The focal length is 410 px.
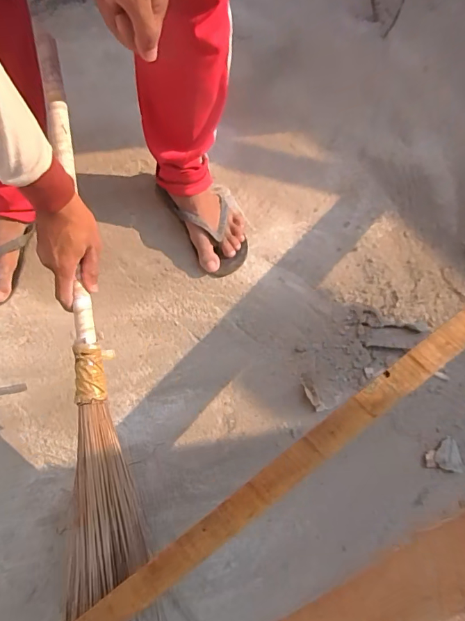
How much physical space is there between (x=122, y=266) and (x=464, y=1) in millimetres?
1179

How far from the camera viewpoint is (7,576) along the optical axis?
56.3 cm

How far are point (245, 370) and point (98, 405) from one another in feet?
0.922

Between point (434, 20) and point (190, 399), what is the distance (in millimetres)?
1166

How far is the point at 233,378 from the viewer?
72.3 cm

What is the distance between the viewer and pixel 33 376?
2.267 ft

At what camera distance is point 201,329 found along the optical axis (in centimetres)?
75.5

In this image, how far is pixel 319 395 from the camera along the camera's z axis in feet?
2.334

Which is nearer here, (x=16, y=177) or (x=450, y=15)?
(x=16, y=177)

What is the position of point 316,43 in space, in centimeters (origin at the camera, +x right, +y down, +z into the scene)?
(21.0, -67.7, 109.2)

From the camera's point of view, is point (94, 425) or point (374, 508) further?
point (374, 508)

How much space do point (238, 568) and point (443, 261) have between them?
2.221ft

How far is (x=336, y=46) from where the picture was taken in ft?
3.558

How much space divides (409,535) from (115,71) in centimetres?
114.1

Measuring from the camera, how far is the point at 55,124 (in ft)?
1.793

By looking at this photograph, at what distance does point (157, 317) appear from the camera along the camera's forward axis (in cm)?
75.6

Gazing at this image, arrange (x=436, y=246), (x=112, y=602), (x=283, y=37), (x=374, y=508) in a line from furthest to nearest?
(x=283, y=37) → (x=436, y=246) → (x=374, y=508) → (x=112, y=602)

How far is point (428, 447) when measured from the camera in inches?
27.49

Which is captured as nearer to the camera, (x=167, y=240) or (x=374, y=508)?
(x=374, y=508)

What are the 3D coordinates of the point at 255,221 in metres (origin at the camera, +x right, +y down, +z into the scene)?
(0.044, -0.181, 0.855)

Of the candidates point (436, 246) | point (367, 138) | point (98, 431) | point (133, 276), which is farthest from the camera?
point (367, 138)

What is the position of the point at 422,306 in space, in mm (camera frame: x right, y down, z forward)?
(356, -5, 803)

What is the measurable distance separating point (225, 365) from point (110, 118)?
0.688 metres
